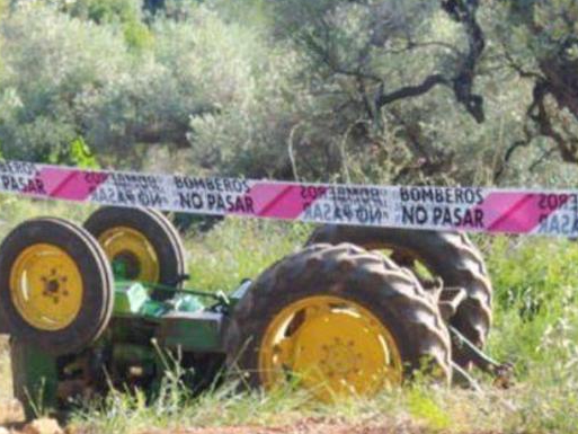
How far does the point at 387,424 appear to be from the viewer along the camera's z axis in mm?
5174

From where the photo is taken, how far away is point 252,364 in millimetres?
6292

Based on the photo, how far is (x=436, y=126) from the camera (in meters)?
18.5

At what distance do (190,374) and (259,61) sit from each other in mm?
19033

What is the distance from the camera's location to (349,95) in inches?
707

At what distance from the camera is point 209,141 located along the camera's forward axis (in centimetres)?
2214

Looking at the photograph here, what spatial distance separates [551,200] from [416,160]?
9405 mm

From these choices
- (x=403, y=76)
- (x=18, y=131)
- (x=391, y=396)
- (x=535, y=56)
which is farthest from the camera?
(x=18, y=131)

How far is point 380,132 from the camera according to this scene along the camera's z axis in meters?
16.9

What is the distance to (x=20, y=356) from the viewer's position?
717 centimetres

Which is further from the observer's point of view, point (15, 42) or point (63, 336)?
point (15, 42)

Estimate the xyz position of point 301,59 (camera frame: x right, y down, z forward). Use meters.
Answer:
(0.17, -2.11, 18.06)

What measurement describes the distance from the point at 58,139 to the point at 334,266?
2846cm

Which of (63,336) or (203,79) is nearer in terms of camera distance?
(63,336)

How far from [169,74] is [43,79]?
21.1 feet

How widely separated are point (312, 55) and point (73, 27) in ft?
68.4

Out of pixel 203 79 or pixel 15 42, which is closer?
pixel 203 79

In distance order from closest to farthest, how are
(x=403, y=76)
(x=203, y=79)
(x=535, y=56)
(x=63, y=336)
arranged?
(x=63, y=336) < (x=535, y=56) < (x=403, y=76) < (x=203, y=79)

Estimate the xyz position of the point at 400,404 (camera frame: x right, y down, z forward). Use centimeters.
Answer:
(46, 77, 557)

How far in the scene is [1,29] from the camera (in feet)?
164

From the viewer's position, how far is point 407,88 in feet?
57.3

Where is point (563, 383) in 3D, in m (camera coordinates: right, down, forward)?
(1.05, 0.64, 5.22)

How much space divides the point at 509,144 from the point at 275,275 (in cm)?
1195
